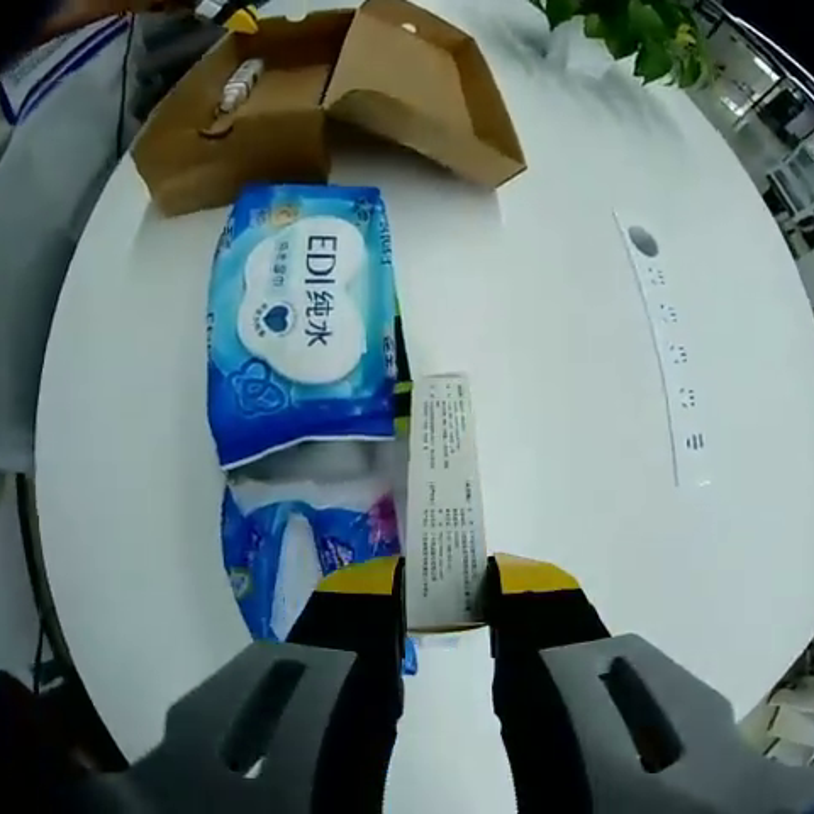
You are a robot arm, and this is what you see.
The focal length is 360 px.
> What's the actual width across the white printed strip, in inches? Digits only.
1.0
> Identify whichever of the soft blue wipes pack and the long white socket panel lies farther from the camera.
long white socket panel
> Could you work out the distance between the white printed strip at column 448, row 509 and the long white socket panel at column 669, row 348, in inches? Digits only.
10.9
